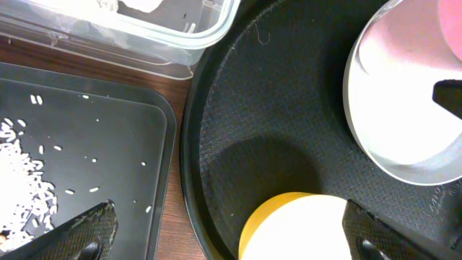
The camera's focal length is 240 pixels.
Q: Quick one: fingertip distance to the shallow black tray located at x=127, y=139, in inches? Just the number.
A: 5.2
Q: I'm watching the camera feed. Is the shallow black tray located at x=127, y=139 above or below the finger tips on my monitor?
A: above
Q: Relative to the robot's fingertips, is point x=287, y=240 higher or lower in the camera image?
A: lower
